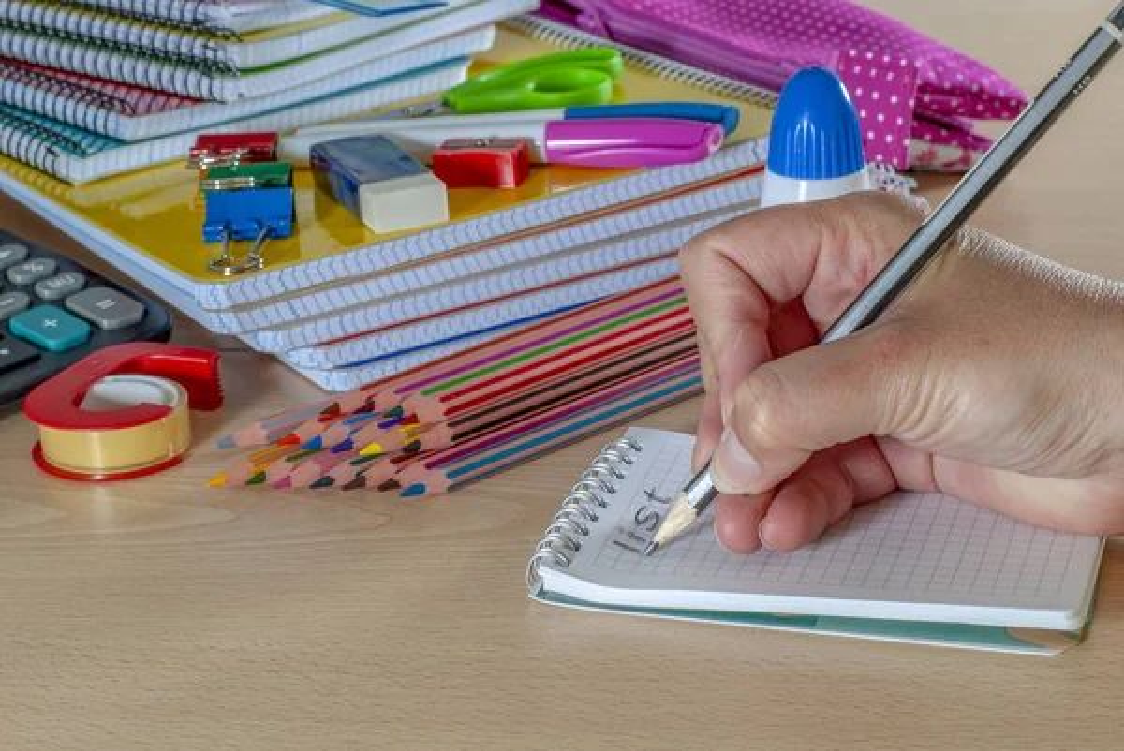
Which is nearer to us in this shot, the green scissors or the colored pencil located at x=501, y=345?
colored pencil
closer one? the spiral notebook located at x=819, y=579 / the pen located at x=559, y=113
spiral notebook
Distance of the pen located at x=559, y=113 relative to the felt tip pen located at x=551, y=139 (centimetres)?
1.9
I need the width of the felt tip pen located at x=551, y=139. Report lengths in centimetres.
1.2
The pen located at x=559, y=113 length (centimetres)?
13.6
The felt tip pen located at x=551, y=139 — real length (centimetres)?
13.5
